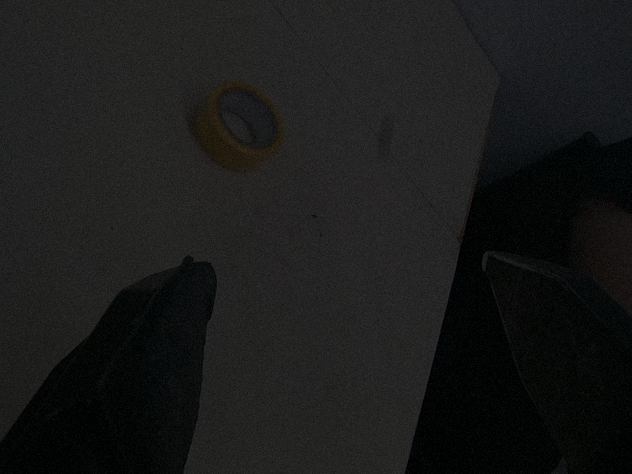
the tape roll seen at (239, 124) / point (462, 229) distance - 246 mm
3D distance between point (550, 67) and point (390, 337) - 558 mm
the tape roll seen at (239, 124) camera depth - 224 mm
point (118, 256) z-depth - 154 mm
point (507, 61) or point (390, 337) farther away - Point (507, 61)
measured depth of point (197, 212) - 188 mm
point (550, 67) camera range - 586 mm
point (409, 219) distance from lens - 319 mm
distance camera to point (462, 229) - 375 mm
